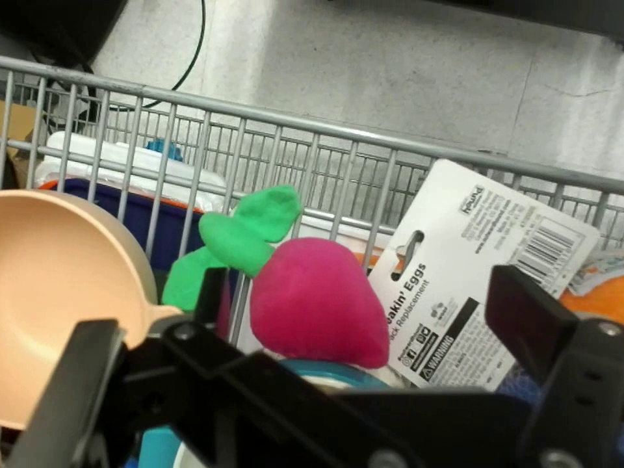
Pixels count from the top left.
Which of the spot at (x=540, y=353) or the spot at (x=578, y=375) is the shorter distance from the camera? The spot at (x=578, y=375)
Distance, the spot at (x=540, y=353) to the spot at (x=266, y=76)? 0.892 m
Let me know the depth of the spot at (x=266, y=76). 0.943 m
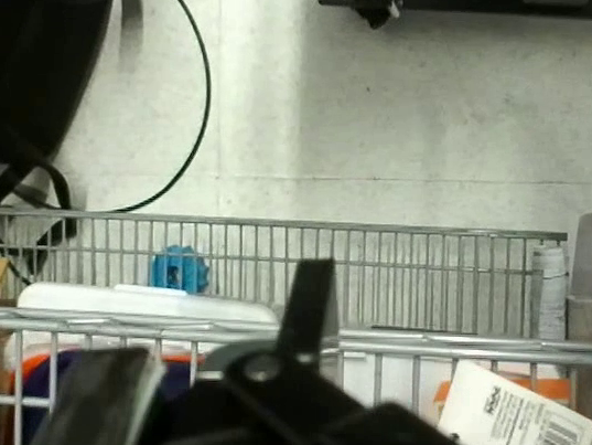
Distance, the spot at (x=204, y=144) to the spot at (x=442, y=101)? 0.347 m
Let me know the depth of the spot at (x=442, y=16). 1.092 m
